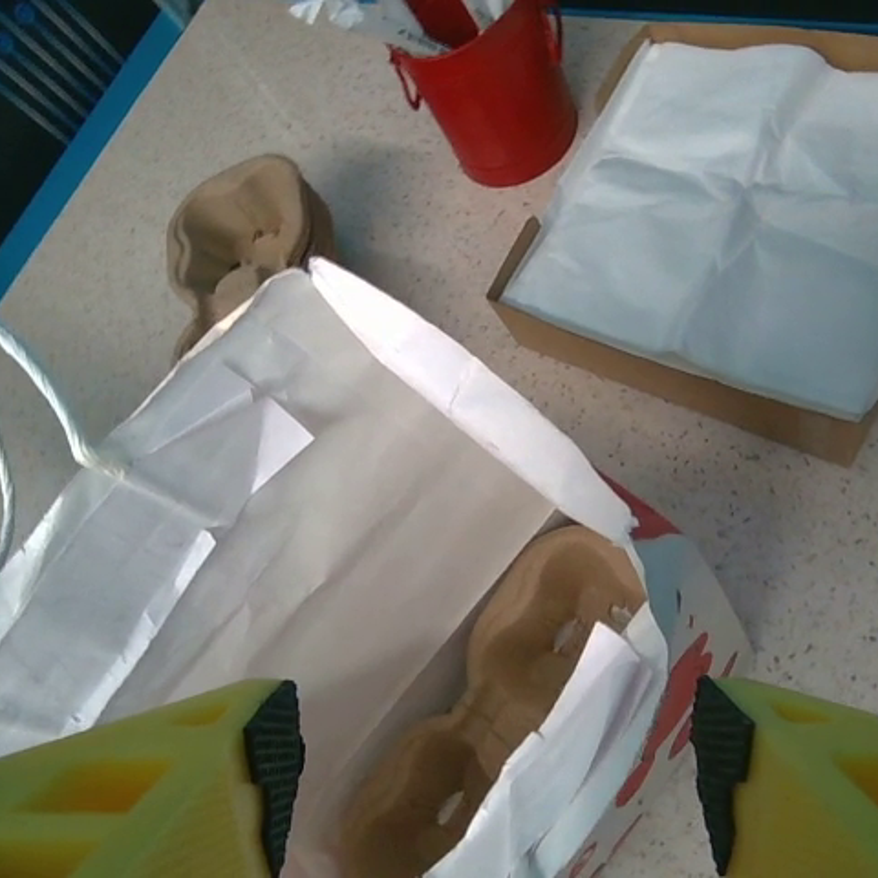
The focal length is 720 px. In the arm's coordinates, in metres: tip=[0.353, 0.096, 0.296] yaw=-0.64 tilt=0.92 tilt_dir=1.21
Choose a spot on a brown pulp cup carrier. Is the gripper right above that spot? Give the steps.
Brown pulp cup carrier: pixel (536, 661)
Where the gripper would land: (609, 729)
Offset right in the picture ~ -0.075 m
Offset up in the picture ~ 0.040 m
Picture right, in the arm's axes = (cos(yaw), sin(yaw)) = (cos(-0.64), sin(-0.64)) = (0.802, -0.597)
Picture up, in the arm's axes = (-sin(yaw), cos(yaw)) = (0.597, 0.802)
Move = offset right * picture right + offset up * picture up = -0.075 * (0.802, -0.597) + 0.040 * (0.597, 0.802) = (-0.036, 0.077) m
Goal = tip + move = (0.353, 0.096) + (-0.036, 0.077) = (0.317, 0.173) m
Distance to move = sqrt((-0.036)**2 + 0.077**2) = 0.085 m
Lined up (within 0.02 m)? 0.085 >= 0.02, so no
